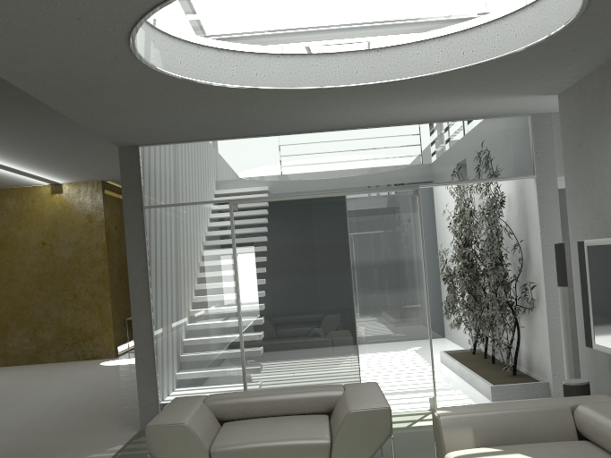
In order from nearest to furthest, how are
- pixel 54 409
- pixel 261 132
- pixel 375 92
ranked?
pixel 375 92, pixel 261 132, pixel 54 409

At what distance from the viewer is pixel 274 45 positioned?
5502 mm

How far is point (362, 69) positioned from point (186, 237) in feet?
8.78

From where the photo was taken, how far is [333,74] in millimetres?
5669

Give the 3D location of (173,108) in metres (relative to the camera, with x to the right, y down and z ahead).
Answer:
(-0.99, -0.90, 6.00)

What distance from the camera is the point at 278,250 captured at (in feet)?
24.4

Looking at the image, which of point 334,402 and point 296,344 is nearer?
point 334,402

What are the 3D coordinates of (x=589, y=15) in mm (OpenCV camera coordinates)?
(1563, -1176, 4427)

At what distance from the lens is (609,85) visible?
5.56m

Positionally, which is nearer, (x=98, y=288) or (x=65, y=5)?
(x=65, y=5)

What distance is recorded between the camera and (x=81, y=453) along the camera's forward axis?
6674 mm

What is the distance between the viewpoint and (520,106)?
707cm

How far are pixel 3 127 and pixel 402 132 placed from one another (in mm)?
4701

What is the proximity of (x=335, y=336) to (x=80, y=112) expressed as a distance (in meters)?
3.10

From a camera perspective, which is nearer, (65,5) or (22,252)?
(65,5)

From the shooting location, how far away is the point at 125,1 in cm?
361

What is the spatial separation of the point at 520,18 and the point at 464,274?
4394mm

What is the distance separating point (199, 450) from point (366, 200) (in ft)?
11.2

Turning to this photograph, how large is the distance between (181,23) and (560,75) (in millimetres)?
2844

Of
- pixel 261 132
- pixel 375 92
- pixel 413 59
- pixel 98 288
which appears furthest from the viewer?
pixel 98 288

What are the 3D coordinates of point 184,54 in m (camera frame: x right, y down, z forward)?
(-0.77, -1.11, 5.08)

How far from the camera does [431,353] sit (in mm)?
7371

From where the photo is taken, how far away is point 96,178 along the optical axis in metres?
14.4
